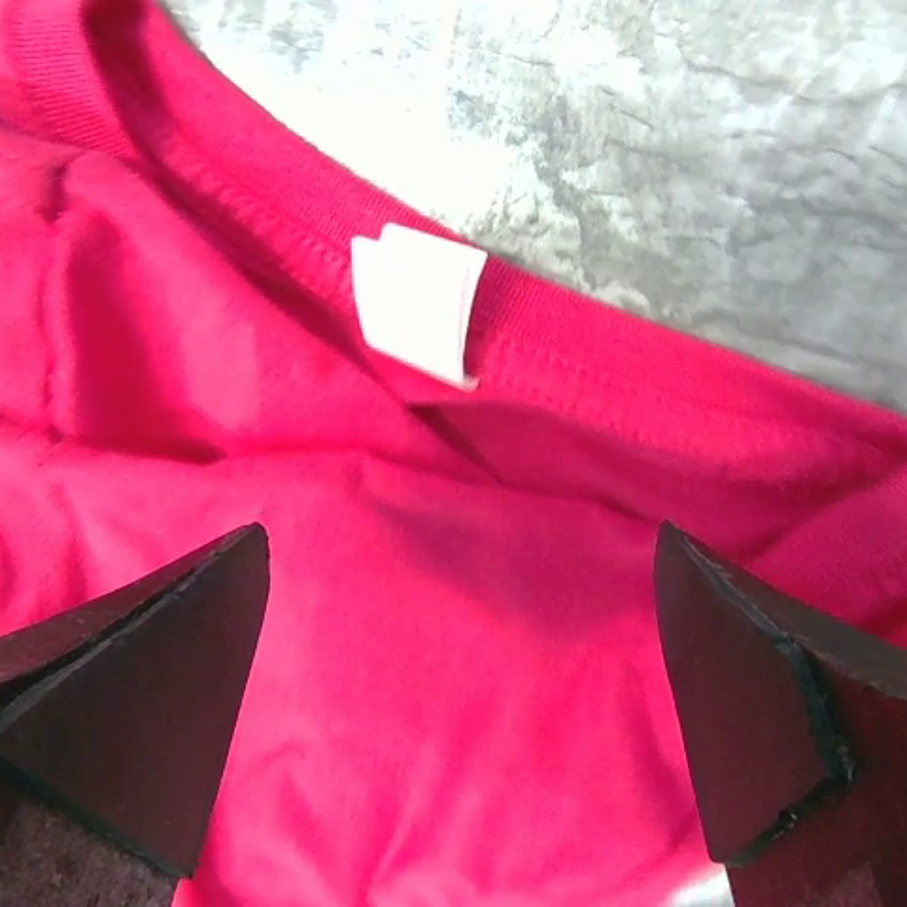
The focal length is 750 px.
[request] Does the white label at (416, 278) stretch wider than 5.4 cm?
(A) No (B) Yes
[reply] (A) No
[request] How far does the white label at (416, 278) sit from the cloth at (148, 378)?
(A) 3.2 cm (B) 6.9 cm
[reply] (B) 6.9 cm
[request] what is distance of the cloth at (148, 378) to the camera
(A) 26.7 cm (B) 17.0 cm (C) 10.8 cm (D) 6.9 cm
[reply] (B) 17.0 cm
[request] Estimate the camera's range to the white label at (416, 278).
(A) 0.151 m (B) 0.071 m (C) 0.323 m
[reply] (A) 0.151 m
